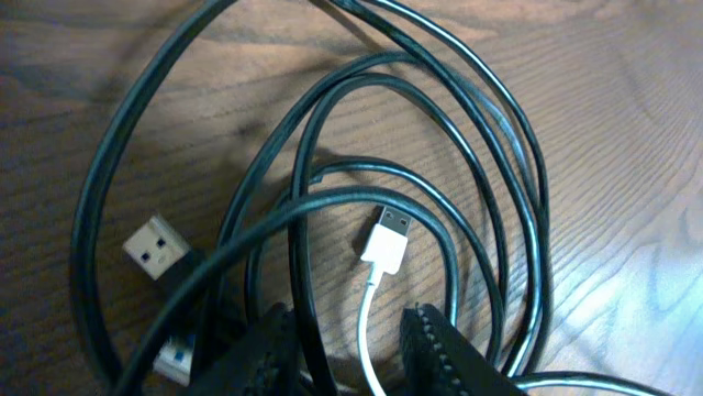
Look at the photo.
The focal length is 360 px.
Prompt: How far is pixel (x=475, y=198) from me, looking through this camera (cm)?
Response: 17.2

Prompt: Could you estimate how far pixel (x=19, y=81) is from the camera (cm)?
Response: 8.9

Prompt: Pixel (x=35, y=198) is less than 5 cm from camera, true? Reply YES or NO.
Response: NO

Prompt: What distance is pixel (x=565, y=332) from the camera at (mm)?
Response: 194

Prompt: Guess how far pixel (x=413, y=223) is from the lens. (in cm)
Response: 15.0

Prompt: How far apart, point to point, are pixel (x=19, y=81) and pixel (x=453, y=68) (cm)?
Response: 16.6

